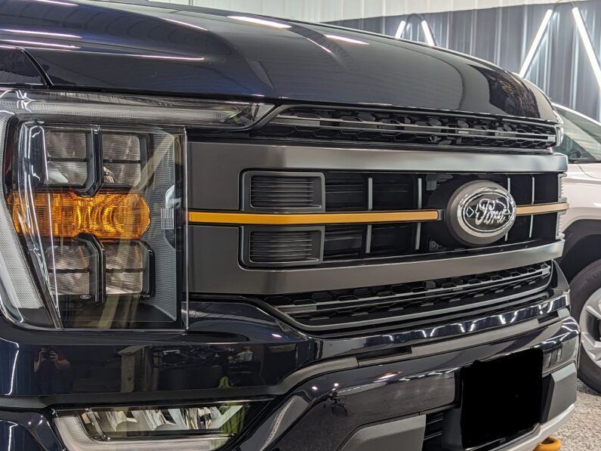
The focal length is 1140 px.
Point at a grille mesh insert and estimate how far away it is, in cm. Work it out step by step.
Position in the image: (408, 299)
Opposite edges: (272, 307), (550, 281)
Apparent span = sqrt((550 - 272)^2 + (307 - 281)^2) = 279 px
Actual span ≈ 54.0 cm
Distance = focal length * actual span / apparent span = 1140 * 54.0 / 279 = 220.6 cm
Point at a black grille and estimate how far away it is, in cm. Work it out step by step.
Position in the image: (399, 201)
Opposite edges: (244, 229), (557, 199)
Apparent span = sqrt((557 - 244)^2 + (229 - 199)^2) = 314 px
Actual span ≈ 60.4 cm
Distance = focal length * actual span / apparent span = 1140 * 60.4 / 314 = 219.3 cm
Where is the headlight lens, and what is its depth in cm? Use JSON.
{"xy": [75, 199], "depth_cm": 190.6}
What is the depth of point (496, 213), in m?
2.31
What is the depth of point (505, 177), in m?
2.40
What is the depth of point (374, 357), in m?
2.10
